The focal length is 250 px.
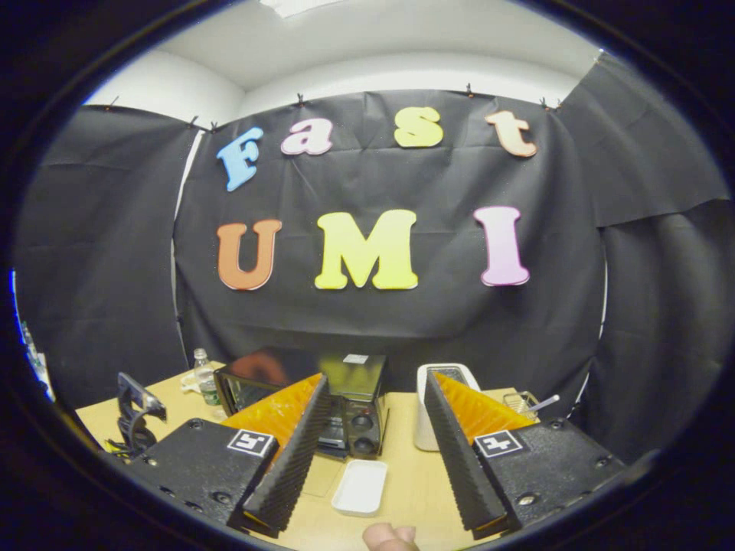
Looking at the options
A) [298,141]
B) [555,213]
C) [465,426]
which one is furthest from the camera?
[298,141]

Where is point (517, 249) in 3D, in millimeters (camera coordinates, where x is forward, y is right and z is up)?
(703, 499, 102)

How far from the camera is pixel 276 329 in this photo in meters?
0.871

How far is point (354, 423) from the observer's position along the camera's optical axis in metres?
0.334

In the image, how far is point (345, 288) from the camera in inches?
32.76

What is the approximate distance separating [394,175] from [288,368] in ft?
2.508

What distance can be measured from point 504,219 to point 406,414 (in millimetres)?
748

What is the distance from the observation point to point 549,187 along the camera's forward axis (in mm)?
667

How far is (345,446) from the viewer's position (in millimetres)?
359

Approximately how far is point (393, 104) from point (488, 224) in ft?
2.315

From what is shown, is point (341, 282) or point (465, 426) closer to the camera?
point (465, 426)

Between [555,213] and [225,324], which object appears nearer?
[555,213]

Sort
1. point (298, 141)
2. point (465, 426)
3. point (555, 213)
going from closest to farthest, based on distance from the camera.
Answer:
1. point (465, 426)
2. point (555, 213)
3. point (298, 141)

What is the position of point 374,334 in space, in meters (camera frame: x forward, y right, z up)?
(0.801, 0.022, -0.222)

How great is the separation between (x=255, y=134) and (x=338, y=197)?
621mm

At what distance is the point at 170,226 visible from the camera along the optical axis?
0.907m

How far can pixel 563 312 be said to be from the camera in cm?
66.0

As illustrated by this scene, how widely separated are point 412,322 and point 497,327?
11.48 inches

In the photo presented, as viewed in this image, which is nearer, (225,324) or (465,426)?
(465,426)

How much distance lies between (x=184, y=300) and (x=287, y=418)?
4.076 ft

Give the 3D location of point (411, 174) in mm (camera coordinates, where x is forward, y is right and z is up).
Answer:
(799, 155, 407)

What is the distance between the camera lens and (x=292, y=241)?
2.857 feet

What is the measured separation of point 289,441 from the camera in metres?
0.070
